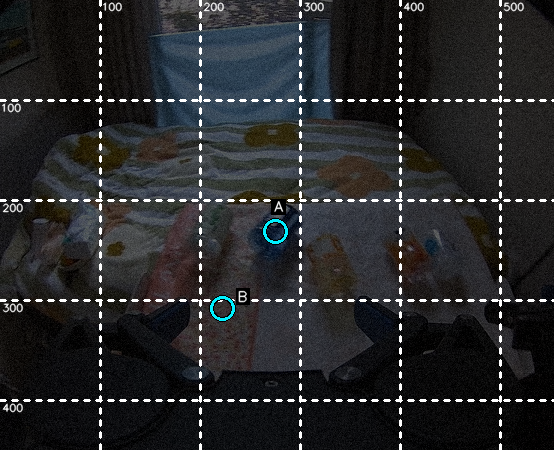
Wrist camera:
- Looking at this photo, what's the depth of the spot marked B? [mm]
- ~380 millimeters
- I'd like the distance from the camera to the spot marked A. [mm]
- ~407 millimeters
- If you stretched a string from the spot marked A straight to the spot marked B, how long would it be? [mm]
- ~146 millimeters
